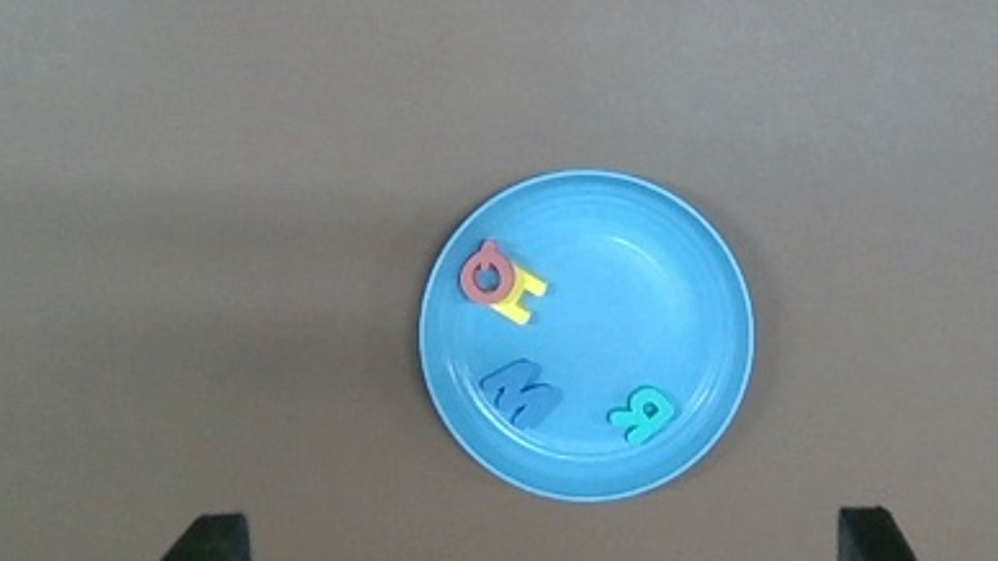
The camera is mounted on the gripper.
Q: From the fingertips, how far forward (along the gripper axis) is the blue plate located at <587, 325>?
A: Roughly 0.436 meters ahead of the tips.
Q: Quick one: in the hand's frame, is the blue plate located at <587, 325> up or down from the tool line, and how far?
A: Move 0.091 meters down.
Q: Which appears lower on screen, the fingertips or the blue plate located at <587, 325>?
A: The fingertips are lower in the picture.
